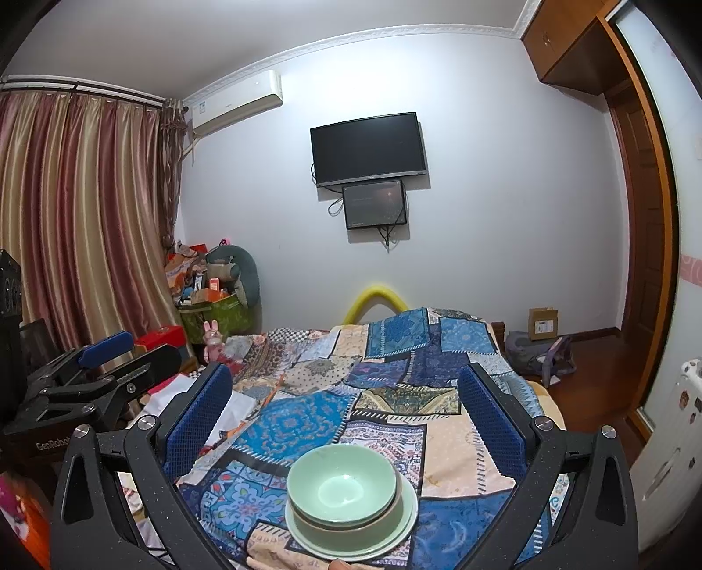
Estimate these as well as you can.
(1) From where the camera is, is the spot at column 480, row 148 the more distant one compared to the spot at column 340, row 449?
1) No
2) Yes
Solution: 2)
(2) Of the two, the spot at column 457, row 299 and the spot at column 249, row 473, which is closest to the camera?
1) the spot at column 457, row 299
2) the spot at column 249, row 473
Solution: 2)
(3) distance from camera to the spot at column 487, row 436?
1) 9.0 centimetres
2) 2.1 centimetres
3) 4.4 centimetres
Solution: 1)
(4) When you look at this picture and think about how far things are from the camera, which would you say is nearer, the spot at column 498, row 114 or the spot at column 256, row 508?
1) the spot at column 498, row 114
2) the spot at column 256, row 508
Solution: 2)
